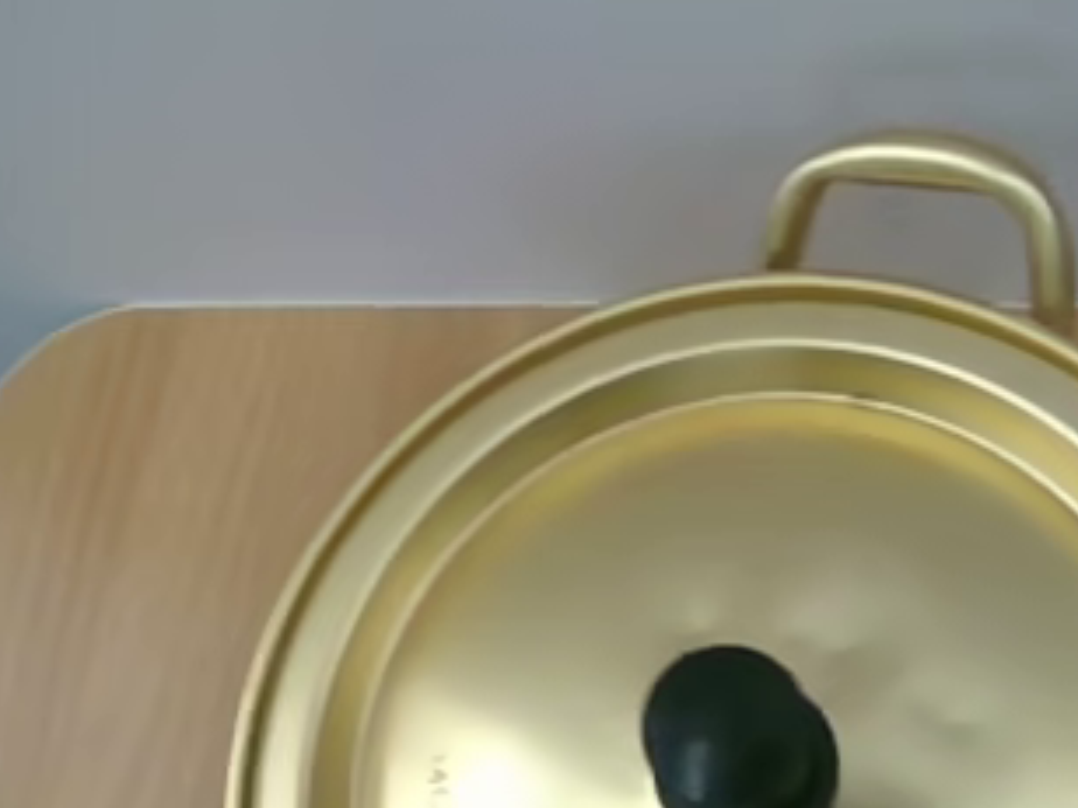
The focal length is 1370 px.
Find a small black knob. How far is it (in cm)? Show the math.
Pixel: (743, 753)
Edges: (655, 775), (826, 724)
Size in the image = sqrt((826 - 655)^2 + (775 - 724)^2) = 178 px
Physical size: about 2.5 cm
Depth = focal length * physical size / size in the image = 1370 * 2.5 / 178 = 19.2 cm
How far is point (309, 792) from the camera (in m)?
0.22
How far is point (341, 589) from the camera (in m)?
0.23
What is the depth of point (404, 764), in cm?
22.3
